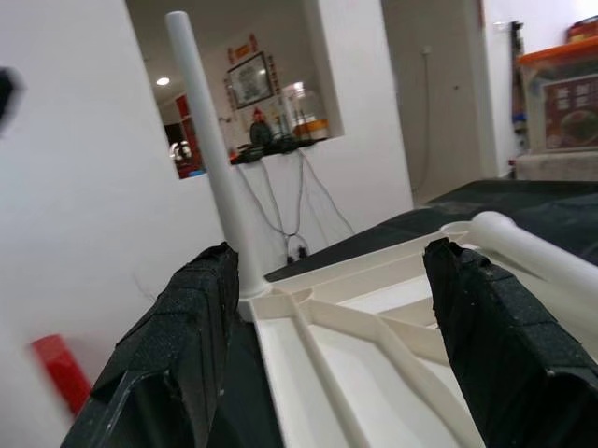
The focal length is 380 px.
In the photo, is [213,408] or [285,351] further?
[285,351]

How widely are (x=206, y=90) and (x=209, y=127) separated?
0.045 meters

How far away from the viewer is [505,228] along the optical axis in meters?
0.393

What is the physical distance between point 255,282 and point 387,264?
0.166 m

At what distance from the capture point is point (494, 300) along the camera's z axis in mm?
72

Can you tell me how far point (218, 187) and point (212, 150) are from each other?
4.3cm

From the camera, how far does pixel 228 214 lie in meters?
0.454

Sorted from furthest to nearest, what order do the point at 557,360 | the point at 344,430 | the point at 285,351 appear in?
1. the point at 285,351
2. the point at 344,430
3. the point at 557,360

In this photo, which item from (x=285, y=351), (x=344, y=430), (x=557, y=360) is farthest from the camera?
(x=285, y=351)

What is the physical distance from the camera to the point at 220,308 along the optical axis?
0.281ft

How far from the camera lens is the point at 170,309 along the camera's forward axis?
0.071m

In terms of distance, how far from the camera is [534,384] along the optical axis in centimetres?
6.2

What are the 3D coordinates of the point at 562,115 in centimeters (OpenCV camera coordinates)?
(68.3, -27.1, 97.2)

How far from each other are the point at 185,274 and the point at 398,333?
275 mm

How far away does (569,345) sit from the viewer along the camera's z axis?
0.203ft

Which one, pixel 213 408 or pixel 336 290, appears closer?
pixel 213 408

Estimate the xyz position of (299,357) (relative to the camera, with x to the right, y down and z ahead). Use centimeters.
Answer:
(0.1, 12.4, 34.4)

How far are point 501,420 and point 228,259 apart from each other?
0.221 ft

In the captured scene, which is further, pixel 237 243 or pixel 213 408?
pixel 237 243

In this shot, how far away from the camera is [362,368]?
313 millimetres

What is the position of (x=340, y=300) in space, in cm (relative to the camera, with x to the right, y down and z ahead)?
(5.1, 9.7, 46.1)

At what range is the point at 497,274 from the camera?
3.05 inches

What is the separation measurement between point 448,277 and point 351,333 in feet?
0.981
